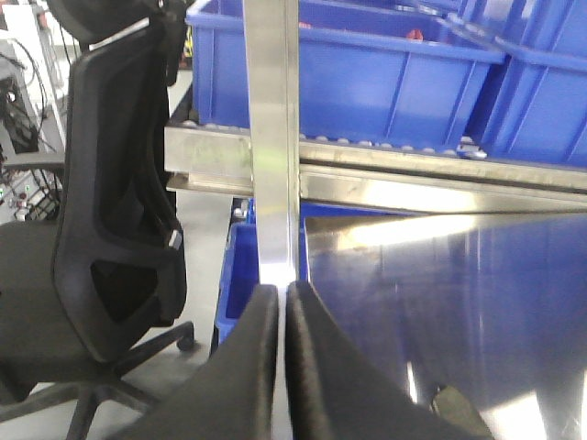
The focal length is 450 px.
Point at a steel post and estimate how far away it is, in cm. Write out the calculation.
Pixel: (273, 137)
Edge pixels: (251, 151), (298, 150)
Apparent span = sqrt((298 - 251)^2 + (151 - 150)^2) = 47 px
Actual span: about 6.2 cm
Distance = focal length * actual span / apparent span = 450 * 6.2 / 47 = 59.4 cm
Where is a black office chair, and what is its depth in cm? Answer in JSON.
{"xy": [109, 210], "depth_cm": 82.0}
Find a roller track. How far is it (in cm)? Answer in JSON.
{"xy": [385, 160], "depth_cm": 66.7}
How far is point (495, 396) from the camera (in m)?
0.396
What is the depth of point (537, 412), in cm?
38.3
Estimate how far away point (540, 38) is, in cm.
62.5
